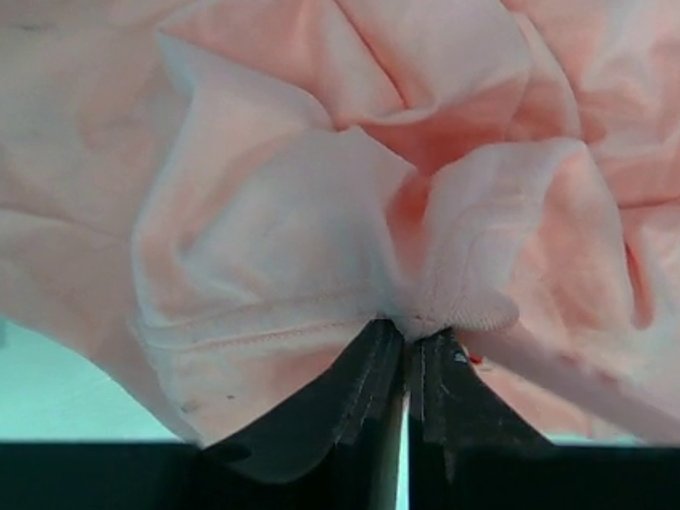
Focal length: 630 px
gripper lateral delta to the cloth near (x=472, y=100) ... 2.1 centimeters to the right.
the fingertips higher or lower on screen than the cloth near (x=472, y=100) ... Lower.
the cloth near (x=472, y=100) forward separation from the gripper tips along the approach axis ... 13.1 centimeters.
